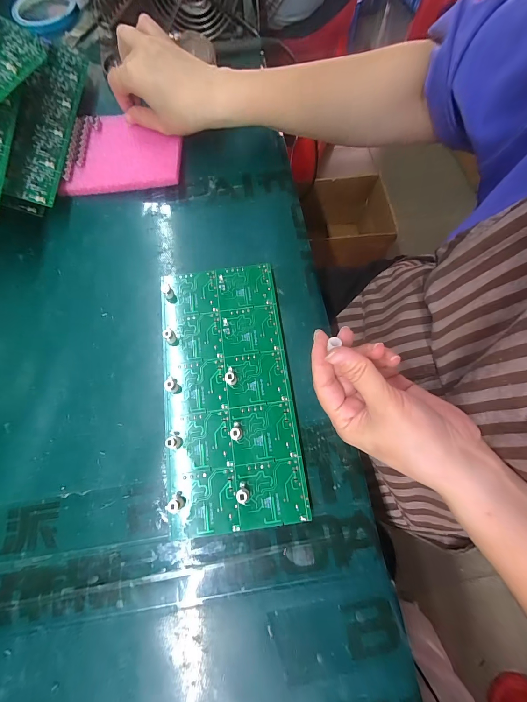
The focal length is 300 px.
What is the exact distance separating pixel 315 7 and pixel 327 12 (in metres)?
0.053

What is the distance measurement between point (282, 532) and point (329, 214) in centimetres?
109.8

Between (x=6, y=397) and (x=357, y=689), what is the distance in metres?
0.354

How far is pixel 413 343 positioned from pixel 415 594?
0.856 meters

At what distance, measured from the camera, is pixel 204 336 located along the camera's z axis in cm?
27.3

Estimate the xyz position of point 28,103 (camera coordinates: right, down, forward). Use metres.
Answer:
(-0.255, -0.269, 0.321)

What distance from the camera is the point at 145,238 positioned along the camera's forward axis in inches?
12.60

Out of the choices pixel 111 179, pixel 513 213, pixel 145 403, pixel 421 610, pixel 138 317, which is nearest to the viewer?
pixel 513 213

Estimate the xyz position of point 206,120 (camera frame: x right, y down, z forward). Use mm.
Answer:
(-60, -241, 310)

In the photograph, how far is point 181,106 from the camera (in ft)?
0.984

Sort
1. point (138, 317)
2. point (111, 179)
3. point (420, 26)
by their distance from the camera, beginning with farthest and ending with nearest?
point (420, 26) > point (111, 179) > point (138, 317)

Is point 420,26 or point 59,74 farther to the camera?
point 420,26

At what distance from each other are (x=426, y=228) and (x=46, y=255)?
1388mm

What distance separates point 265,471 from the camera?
23.4 centimetres

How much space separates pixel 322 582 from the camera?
21.7 cm

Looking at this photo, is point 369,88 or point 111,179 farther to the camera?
point 111,179

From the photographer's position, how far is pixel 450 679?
1.952 feet

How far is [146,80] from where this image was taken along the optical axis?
0.287m

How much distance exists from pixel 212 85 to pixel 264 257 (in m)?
0.176

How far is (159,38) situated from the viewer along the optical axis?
290mm

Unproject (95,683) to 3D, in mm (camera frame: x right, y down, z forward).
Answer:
(-115, 228, 203)

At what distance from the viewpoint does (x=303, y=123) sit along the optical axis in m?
0.321

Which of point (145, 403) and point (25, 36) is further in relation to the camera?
point (25, 36)
